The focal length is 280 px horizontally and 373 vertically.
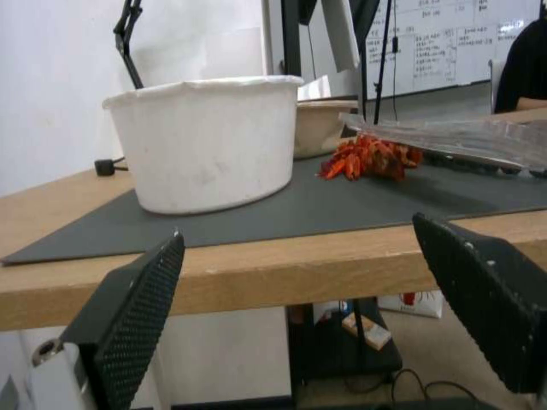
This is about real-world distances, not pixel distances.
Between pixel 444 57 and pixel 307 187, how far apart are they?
8.828ft

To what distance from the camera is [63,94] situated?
83.3 cm

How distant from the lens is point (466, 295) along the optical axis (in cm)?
8.8

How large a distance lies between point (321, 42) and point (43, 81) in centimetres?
213.9

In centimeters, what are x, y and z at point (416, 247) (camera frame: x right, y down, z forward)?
(8.3, 1.8, 15.9)

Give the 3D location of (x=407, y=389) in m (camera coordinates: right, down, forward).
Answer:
(0.502, 0.515, 1.028)

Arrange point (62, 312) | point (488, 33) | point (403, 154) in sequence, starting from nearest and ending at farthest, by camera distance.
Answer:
point (62, 312), point (403, 154), point (488, 33)

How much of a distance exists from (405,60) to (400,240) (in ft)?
8.781

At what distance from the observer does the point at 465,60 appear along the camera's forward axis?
7.774ft

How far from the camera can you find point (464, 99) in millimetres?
2552

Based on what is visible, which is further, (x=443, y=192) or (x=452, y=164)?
(x=452, y=164)

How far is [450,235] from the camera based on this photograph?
0.310 ft

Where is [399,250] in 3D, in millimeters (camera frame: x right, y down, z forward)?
(71, 19, 156)

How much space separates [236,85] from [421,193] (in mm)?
179

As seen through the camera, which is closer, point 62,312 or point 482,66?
point 62,312

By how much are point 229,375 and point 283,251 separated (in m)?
0.952

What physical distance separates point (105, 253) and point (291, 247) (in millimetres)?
148

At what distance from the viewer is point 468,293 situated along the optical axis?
0.087 m

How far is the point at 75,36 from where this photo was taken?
0.799 m

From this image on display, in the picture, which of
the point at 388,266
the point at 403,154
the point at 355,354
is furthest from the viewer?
the point at 355,354

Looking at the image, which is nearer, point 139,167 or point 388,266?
point 388,266

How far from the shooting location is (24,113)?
84.8 cm

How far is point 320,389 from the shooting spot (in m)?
1.073
